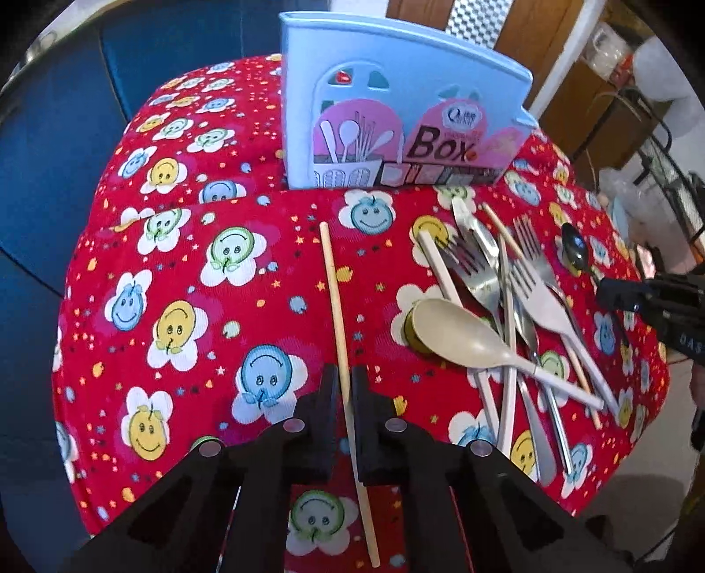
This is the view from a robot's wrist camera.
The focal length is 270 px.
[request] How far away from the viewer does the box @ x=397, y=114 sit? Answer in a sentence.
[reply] It's about 12.0 centimetres away.
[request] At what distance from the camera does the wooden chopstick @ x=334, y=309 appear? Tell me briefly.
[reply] Roughly 13.5 centimetres from the viewpoint.
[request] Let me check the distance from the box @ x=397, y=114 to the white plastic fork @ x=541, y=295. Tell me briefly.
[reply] Just about 13.9 centimetres.
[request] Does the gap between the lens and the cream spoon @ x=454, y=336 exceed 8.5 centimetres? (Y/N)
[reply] Y
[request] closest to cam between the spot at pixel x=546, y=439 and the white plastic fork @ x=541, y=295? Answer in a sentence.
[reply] The spot at pixel x=546, y=439 is in front.
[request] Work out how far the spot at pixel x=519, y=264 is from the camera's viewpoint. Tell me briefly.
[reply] Estimated at 14.6 centimetres.
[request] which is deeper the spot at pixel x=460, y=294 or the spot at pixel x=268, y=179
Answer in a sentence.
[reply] The spot at pixel x=268, y=179, it's more distant.
